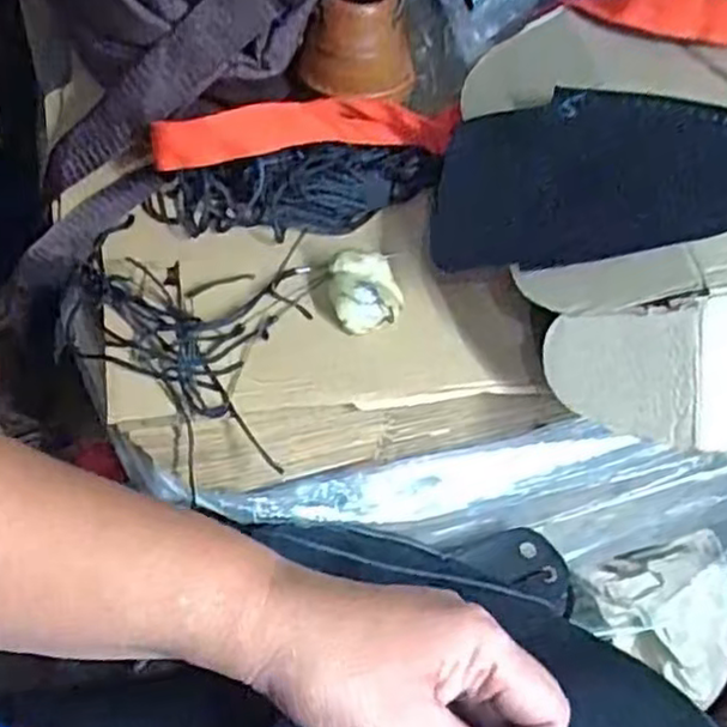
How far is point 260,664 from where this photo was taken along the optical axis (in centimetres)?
26.4

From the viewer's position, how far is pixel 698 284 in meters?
0.347

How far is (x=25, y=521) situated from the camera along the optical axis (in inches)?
10.35

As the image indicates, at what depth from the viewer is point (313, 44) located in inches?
17.63

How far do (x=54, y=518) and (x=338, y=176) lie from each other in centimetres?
25.1

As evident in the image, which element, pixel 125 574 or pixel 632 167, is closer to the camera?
pixel 125 574

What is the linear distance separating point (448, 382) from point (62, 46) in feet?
1.155

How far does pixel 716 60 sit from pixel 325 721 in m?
0.358

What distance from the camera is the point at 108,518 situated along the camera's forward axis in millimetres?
271

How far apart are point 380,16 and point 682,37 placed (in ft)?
0.489

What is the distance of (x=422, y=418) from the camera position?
412 millimetres

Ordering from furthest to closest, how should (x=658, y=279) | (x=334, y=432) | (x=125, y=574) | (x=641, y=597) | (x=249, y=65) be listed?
(x=641, y=597)
(x=249, y=65)
(x=334, y=432)
(x=658, y=279)
(x=125, y=574)

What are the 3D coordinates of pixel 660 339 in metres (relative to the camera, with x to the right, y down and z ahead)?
(0.123, -0.009, 0.351)

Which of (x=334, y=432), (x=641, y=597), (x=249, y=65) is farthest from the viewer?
(x=641, y=597)

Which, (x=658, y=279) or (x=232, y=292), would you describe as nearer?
(x=658, y=279)

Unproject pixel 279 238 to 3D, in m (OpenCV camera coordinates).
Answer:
(-0.046, -0.066, 0.442)

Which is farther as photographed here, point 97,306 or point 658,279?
point 97,306

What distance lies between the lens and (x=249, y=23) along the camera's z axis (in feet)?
1.398

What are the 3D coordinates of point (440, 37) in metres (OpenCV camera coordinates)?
(0.042, -0.183, 0.486)

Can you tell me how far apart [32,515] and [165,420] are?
122mm

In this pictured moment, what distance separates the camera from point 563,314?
368mm

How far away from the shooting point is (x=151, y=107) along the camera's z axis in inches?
17.40

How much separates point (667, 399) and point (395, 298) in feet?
0.446
